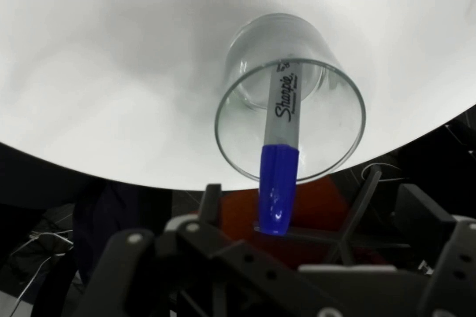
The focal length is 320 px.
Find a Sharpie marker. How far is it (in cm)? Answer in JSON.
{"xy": [280, 153], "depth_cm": 18.6}
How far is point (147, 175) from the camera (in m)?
0.313
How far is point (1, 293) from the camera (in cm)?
146.3
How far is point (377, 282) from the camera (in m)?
0.090
